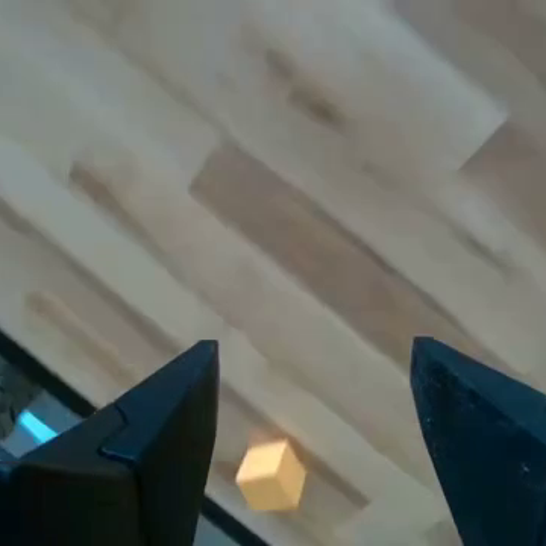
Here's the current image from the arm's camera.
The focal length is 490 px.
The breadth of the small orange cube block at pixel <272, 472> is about 0.046m.
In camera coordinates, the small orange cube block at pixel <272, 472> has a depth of 0.306m.
